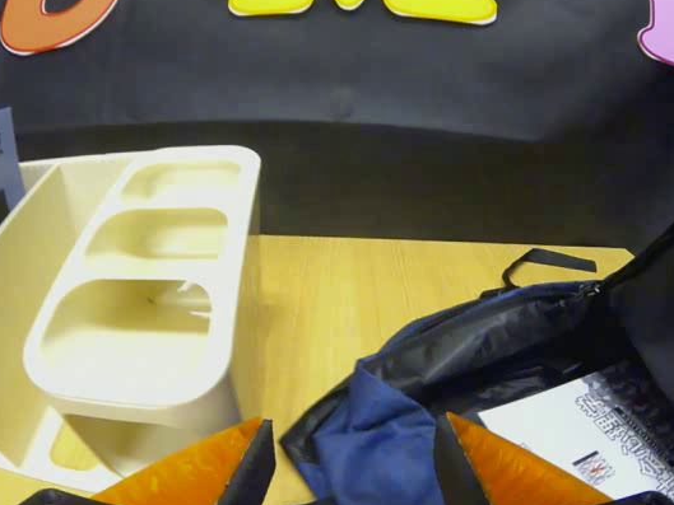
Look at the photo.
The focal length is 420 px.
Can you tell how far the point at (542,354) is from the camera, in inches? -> It's about 10.3 in away.
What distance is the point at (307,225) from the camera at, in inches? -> Maybe 21.7 in.
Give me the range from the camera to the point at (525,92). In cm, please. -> Estimated at 43.1 cm.
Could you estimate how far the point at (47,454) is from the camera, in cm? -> Close to 20.4 cm.
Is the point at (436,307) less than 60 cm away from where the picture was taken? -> yes
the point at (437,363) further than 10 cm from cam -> yes
